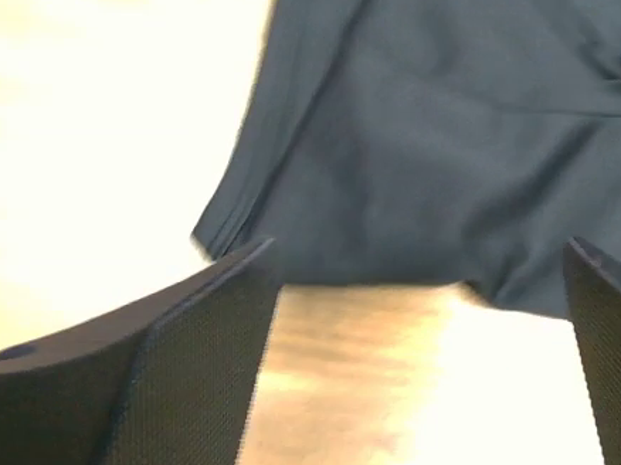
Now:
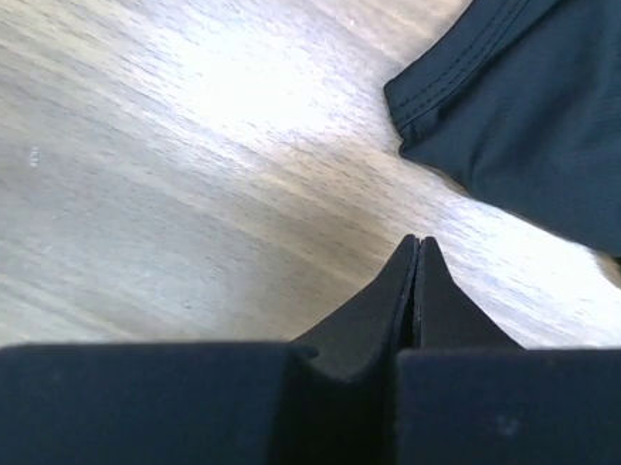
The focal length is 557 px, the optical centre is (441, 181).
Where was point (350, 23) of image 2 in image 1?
[139, 188]
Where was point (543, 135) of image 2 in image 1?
[343, 208]
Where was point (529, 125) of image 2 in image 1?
[327, 205]
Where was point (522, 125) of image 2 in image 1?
[321, 208]
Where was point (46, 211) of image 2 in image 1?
out of view
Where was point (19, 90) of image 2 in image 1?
out of view
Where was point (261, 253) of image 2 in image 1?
hidden
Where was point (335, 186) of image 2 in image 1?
hidden
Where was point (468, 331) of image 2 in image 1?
on the gripper
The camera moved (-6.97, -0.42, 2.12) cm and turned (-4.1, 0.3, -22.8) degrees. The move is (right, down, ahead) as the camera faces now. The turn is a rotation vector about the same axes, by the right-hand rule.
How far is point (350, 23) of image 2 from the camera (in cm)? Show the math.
Same point in image 1: (139, 188)
Lens distortion: small
Without the rotation = (139, 188) rotated by (4.1, -0.3, 22.8) degrees = (161, 29)
Disparity in x = 161 − 350 = -189 px
Pixels from centre = 161 − 441 = -280 px
Depth = (focal length × move right − pixels from centre × move ahead) ÷ disparity = (557 × (-6.97) − (-280) × 2.12) ÷ (-189) = (-3882.29 − (-593.6)) ÷ (-189) = -3288.69 ÷ (-189) = 17.4 cm
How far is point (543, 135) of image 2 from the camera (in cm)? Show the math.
Same point in image 1: (343, 208)
Lens distortion: small
Without the rotation = (343, 208) rotated by (4.1, -0.3, 22.8) degrees = (345, 128)
Disparity in x = 345 − 543 = -198 px
Pixels from centre = 345 − 441 = -96 px
Depth = (focal length × move right − pixels from centre × move ahead) ÷ disparity = (557 × (-6.97) − (-96) × 2.12) ÷ (-198) = (-3882.29 − (-203.52)) ÷ (-198) = -3678.77 ÷ (-198) = 18.6 cm
